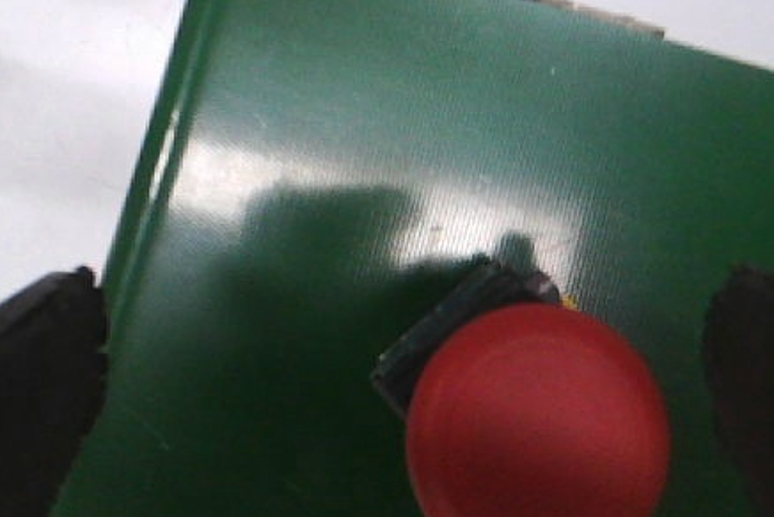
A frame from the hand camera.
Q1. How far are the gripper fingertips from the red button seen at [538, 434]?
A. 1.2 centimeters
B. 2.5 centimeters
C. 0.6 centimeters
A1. B.

